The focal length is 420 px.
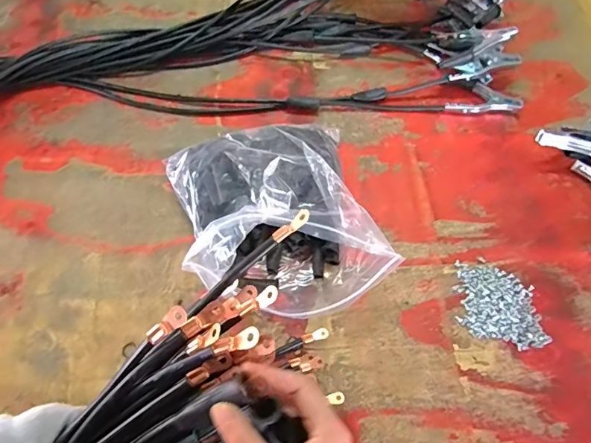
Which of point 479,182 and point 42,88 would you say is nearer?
point 479,182

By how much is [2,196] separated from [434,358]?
0.733 m

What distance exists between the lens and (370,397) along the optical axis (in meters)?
0.557

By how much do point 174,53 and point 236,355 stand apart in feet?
2.346

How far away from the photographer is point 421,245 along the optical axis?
0.662 m

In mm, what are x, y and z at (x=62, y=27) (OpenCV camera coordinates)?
(-499, -414, 892)

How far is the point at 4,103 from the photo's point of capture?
801 mm

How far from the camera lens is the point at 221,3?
947 millimetres

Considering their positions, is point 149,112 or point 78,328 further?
point 149,112

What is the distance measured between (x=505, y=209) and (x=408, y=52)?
362 mm

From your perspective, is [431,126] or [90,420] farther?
[431,126]

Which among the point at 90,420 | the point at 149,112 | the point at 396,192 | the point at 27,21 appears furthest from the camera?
the point at 27,21

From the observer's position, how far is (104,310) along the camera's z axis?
614 millimetres

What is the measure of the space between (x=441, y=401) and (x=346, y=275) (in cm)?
20.4

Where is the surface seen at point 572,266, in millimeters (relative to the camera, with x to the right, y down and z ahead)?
(411, 68, 646)

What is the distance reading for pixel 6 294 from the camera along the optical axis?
0.622 meters

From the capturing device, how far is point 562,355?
0.588 metres

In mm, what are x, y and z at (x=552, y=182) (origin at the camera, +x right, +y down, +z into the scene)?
(424, -64, 720)

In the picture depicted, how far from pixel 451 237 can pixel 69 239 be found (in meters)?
0.605

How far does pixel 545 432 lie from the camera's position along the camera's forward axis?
541 millimetres

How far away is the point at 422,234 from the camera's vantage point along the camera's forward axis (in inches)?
26.49

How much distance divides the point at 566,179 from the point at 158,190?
0.683 m

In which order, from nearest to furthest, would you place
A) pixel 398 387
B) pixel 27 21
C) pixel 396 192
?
pixel 398 387, pixel 396 192, pixel 27 21
